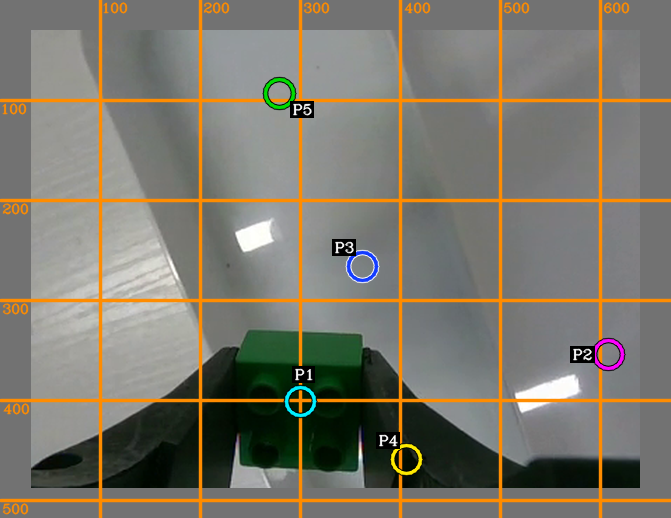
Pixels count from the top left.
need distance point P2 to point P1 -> 13.9 cm
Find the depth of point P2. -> 21.2 cm
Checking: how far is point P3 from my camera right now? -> 21.0 cm
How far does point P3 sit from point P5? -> 6.9 cm
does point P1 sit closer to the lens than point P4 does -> no
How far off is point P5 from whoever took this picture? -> 19.9 cm
